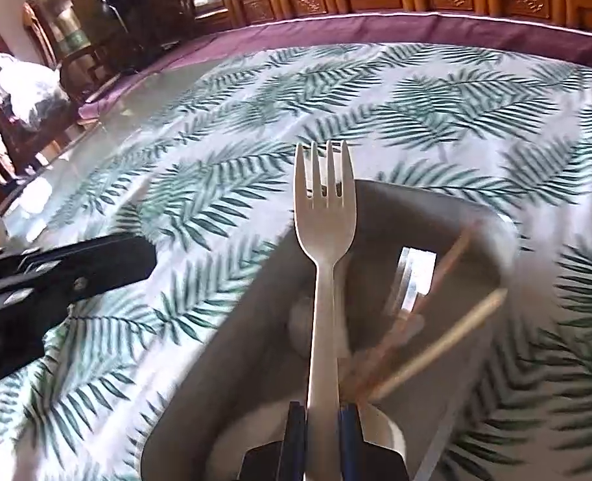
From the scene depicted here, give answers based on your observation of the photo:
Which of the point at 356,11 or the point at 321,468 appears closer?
the point at 321,468

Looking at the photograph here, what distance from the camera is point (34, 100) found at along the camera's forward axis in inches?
56.15

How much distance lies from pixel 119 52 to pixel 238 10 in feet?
1.76

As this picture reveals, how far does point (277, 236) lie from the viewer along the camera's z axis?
311 mm

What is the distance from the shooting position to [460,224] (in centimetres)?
21.1

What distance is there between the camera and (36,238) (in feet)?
1.59

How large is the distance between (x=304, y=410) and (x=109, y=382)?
0.22 m

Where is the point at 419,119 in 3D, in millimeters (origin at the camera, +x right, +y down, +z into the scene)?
(118, -123, 370)

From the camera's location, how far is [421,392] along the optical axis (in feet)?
0.62

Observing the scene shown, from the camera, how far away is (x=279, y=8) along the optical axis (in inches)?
50.42

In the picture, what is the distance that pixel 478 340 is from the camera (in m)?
0.20

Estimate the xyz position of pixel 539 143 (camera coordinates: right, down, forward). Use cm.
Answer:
(21.1, -9.6, 30.1)

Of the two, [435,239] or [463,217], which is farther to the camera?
[435,239]

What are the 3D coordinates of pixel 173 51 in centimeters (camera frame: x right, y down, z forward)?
(-49.7, -78.8, 145.2)

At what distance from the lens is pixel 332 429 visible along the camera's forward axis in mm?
110

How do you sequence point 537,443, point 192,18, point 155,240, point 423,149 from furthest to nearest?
point 192,18 → point 155,240 → point 423,149 → point 537,443

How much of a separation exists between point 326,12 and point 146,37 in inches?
32.48

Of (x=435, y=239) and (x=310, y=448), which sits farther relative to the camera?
(x=435, y=239)

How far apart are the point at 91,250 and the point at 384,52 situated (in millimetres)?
508

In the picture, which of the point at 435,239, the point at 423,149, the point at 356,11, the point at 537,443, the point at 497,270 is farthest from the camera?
the point at 356,11

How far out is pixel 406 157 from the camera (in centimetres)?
33.2

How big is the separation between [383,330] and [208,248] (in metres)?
0.17

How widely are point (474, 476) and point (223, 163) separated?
36.7cm
